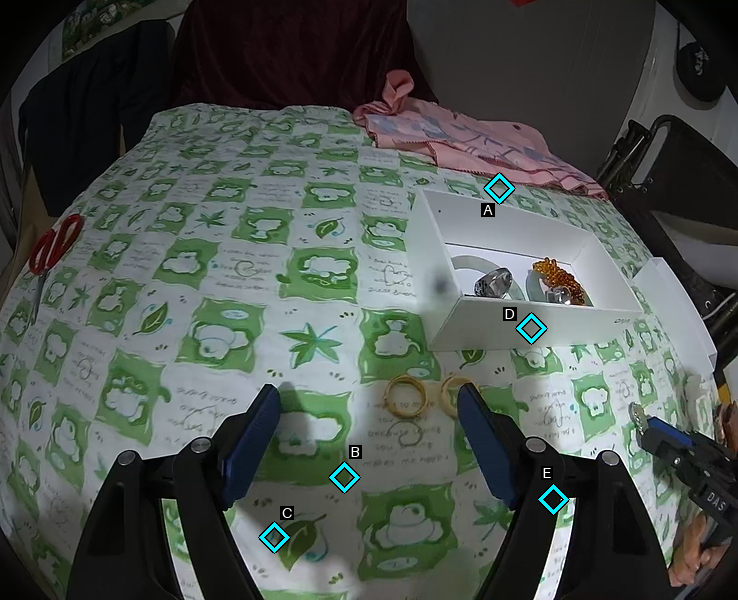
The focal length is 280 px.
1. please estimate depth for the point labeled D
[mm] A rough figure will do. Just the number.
145
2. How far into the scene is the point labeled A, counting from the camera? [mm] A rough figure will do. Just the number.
305
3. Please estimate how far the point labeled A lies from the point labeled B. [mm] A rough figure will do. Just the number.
348
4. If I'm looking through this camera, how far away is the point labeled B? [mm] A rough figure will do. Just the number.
106
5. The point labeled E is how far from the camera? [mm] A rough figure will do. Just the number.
49
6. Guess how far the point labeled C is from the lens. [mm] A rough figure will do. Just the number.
84
